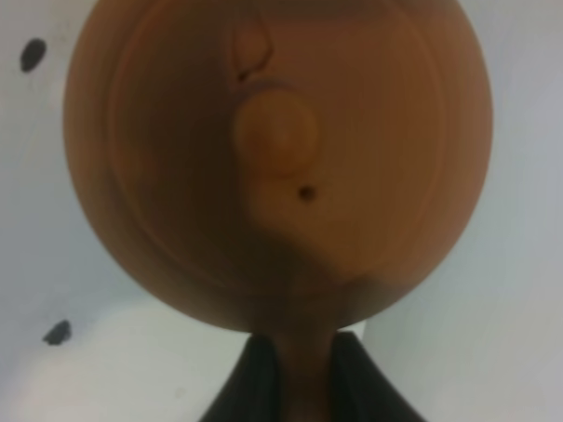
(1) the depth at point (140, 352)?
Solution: The depth is 21.7 centimetres.
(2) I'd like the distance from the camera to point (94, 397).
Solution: Depth: 20.9 centimetres.
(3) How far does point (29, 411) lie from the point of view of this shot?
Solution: Point (29, 411) sits about 18.9 centimetres away.
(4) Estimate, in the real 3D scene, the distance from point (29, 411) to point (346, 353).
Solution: Best guess: 13.6 centimetres.
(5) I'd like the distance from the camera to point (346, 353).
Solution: It's roughly 10.3 centimetres from the lens.
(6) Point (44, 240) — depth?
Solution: About 16.8 centimetres.
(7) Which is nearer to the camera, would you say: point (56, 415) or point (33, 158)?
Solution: Closer: point (33, 158)
